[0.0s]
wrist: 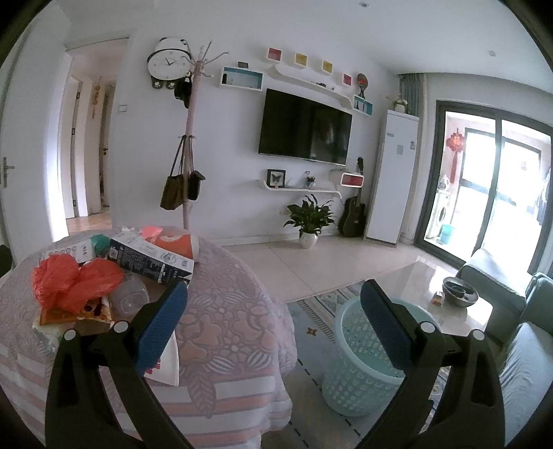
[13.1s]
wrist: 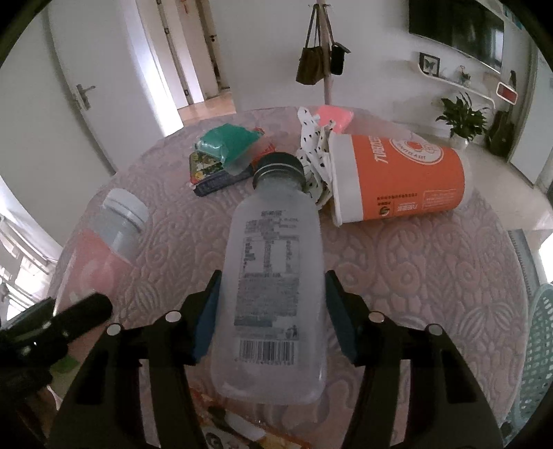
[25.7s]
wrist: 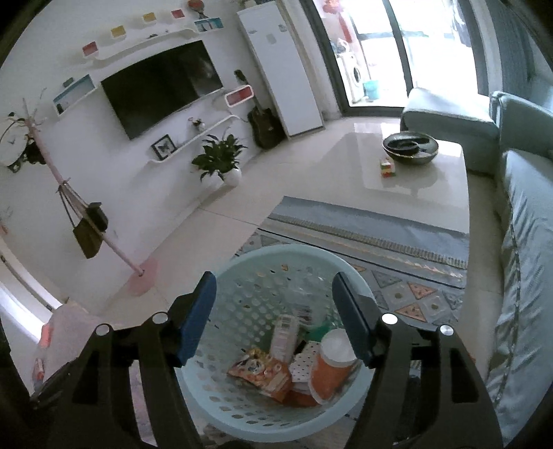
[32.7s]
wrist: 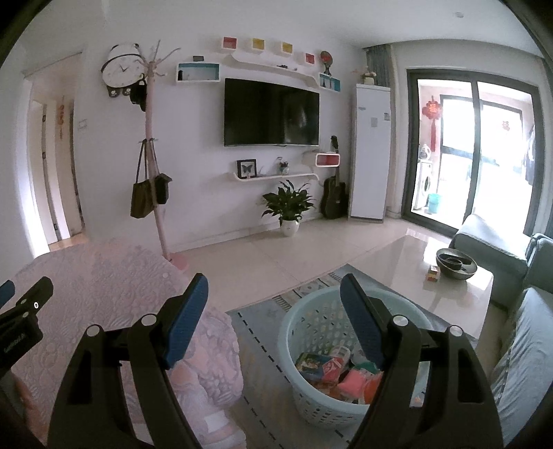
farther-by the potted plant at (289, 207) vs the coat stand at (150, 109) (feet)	2.8
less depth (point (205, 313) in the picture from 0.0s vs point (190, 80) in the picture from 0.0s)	point (205, 313) in the picture from 0.0s
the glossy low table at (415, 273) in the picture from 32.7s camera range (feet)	2.7
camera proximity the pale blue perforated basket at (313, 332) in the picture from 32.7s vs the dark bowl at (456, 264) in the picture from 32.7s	pale blue perforated basket
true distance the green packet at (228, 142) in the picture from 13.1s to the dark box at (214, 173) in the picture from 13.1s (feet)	0.1
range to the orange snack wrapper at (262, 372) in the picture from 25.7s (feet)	1.0
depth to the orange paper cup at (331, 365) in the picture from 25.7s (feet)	0.7
